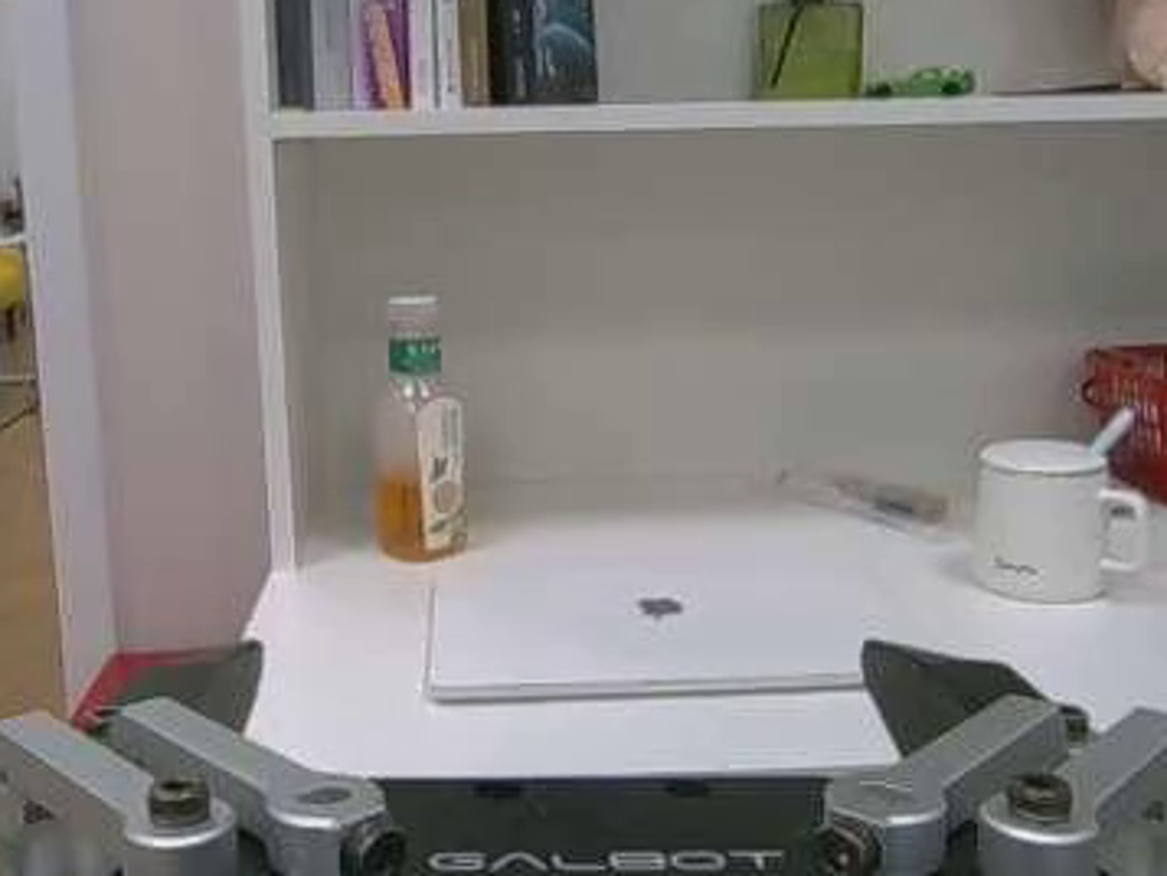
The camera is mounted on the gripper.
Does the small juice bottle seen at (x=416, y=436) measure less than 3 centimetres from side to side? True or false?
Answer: false
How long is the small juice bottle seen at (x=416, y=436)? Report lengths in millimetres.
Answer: I'd put the small juice bottle seen at (x=416, y=436) at 202 millimetres.
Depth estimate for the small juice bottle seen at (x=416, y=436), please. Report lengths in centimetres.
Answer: I'd estimate 97.9 centimetres.
